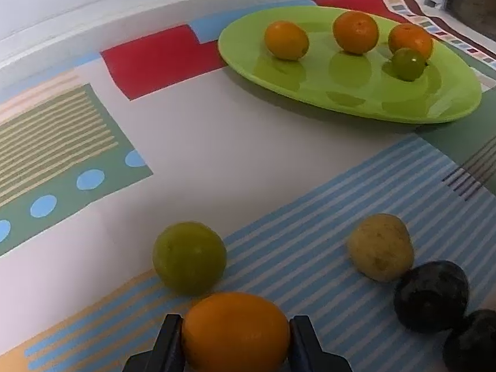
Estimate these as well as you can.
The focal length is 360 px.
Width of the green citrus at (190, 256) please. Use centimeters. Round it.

3 centimeters

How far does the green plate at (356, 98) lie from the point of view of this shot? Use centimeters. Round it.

21 centimeters

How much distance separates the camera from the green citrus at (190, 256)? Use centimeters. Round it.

13 centimeters

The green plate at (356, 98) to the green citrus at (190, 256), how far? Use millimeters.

161 millimeters

